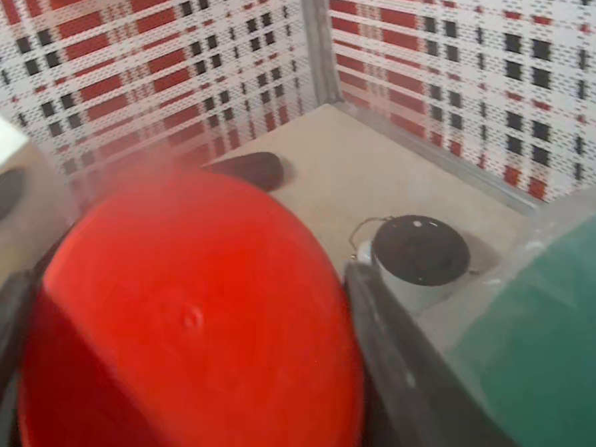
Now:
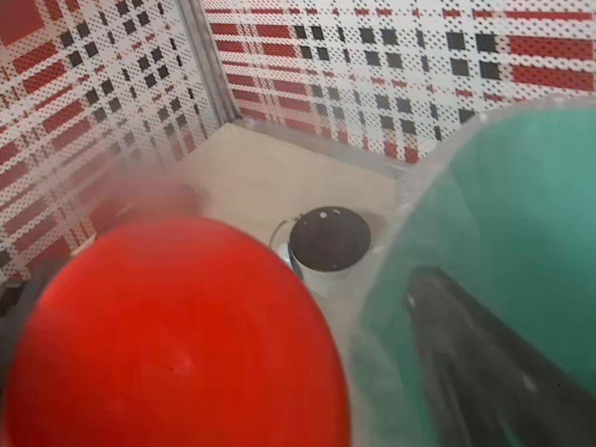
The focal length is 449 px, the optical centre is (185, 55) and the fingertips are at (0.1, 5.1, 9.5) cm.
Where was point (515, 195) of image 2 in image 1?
out of view
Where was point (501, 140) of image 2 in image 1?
out of view
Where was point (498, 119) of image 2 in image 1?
out of view
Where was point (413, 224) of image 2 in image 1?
[543, 266]
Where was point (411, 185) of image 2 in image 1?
[546, 223]
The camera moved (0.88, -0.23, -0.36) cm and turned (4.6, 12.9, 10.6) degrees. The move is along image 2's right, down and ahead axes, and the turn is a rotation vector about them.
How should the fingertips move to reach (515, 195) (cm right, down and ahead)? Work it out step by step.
Same point in image 1: out of view, so can't triangulate
Depth ≈ 25.1 cm
Right of the camera ≈ 18.5 cm
Down from the camera ≈ 7.3 cm
From the fingertips = (right, down, depth) - fingertips = (18.5, 7.3, 25.1) - (0.1, 5.1, 9.5) = (18.4, 2.2, 15.6) cm
Is that point where the fingertips would close? no
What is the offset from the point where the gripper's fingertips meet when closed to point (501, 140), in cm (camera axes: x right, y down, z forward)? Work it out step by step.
Same point in image 1: out of view, so can't triangulate
Depth ≈ 24.8 cm
Right of the camera ≈ 17.5 cm
Down from the camera ≈ 4.4 cm
From the fingertips = (right, down, depth) - fingertips = (17.5, 4.4, 24.8) - (0.1, 5.1, 9.5) = (17.4, -0.7, 15.3) cm
Is that point where the fingertips would close? no
